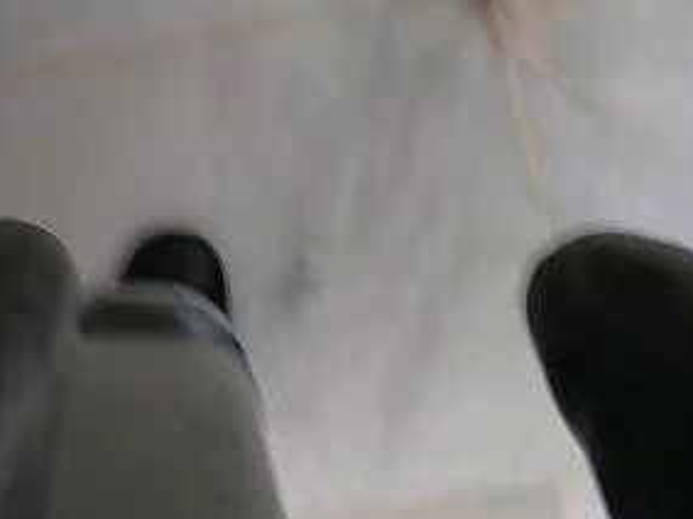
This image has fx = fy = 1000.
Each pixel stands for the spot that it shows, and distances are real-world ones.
If I drew a straight line from the point at (x=160, y=224) to the point at (x=454, y=427), how long would it be?
About 8.7 in

the depth at the point at (x=295, y=138)?
About 23.9 in

When you look at this picture and think about how far things are from the camera, which would you say is nearer, the point at (x=544, y=270) or the point at (x=346, y=253)?
The point at (x=544, y=270)

How much distance lies between the point at (x=295, y=138) and the point at (x=304, y=204), point to point?
About 1.6 in

how far apart the point at (x=415, y=143) and the point at (x=544, y=270)
About 20.5 in

Quick one: depth of the point at (x=415, y=143)?
About 24.3 in

